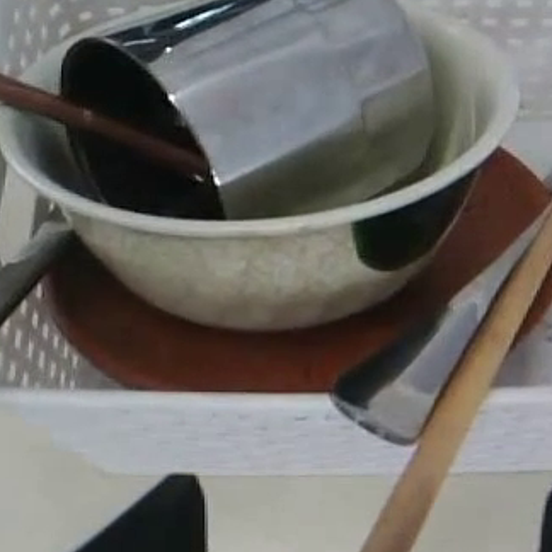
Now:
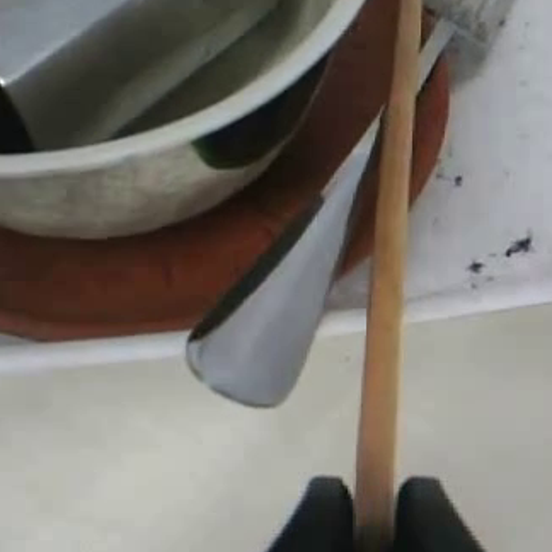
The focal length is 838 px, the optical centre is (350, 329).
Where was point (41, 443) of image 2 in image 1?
out of view
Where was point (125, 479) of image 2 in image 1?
out of view
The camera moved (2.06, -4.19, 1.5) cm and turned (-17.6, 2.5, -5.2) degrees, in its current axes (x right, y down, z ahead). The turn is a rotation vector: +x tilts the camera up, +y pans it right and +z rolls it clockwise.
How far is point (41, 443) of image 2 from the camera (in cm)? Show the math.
Match in image 1: out of view, so can't triangulate
Depth by eye ≈ 23.5 cm
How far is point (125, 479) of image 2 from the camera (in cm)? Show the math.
Match in image 1: out of view, so can't triangulate
Depth by eye ≈ 23.5 cm
